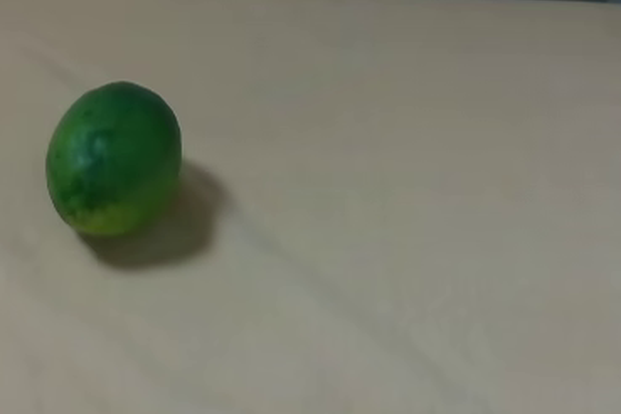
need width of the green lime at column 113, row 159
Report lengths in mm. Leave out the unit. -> 63
